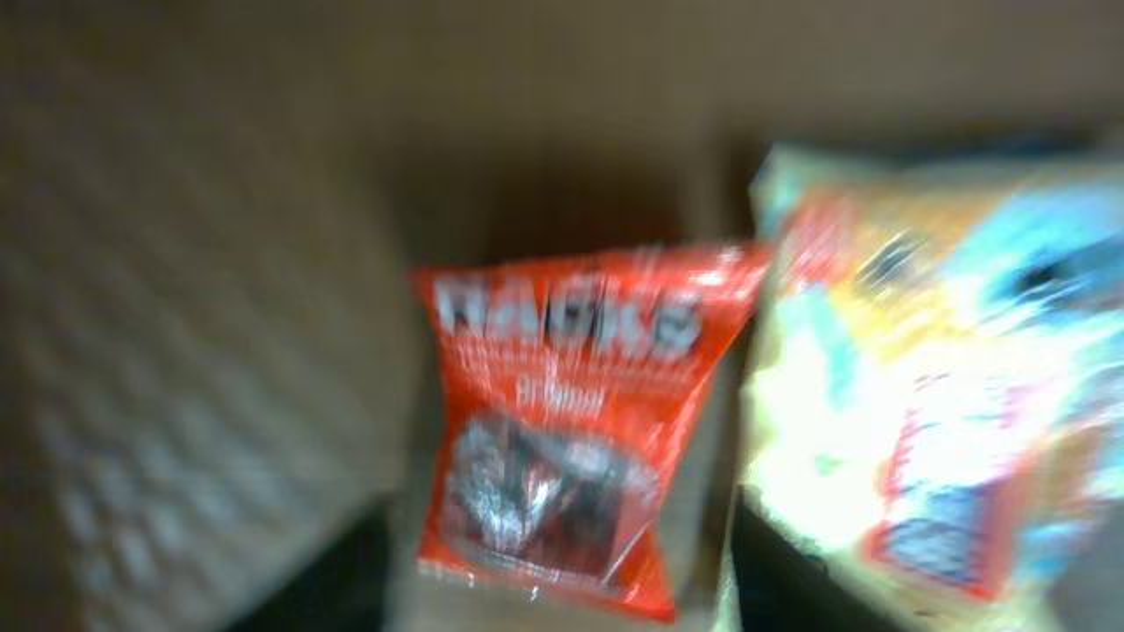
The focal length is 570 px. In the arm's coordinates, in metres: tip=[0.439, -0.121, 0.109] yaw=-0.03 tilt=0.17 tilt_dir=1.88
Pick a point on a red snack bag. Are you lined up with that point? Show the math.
Red snack bag: at (583, 339)
Spot straight below the gripper: (577, 351)
Offset right in the image ≈ 0.002 m
Offset up in the image ≈ 0.004 m
Image right, in the arm's axes = (cos(yaw), sin(yaw)) = (cos(-0.03), sin(-0.03)) = (1.000, -0.030)
Image up, in the arm's axes = (-sin(yaw), cos(yaw)) = (0.030, 1.000)
Move = offset right · image right + offset up · image up = 0.002 · (1.000, -0.030) + 0.004 · (0.030, 1.000) = (0.002, 0.004) m
New position = tip + move = (0.439, -0.121) + (0.002, 0.004) = (0.441, -0.117) m
Distance to move = √(0.002² + 0.004²) = 0.004 m
Lined up (within 0.02 m)? 0.004 < 0.02, so yes
